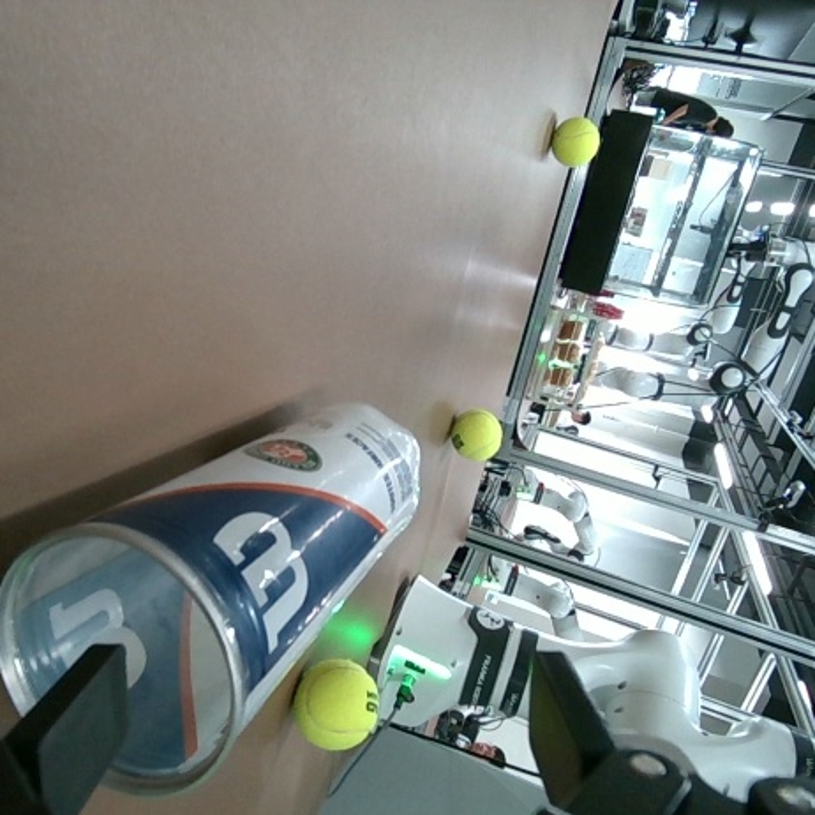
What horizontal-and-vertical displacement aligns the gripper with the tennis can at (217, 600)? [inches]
left: 1.2, then up: 0.6
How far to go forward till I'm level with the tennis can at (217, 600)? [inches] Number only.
0.7
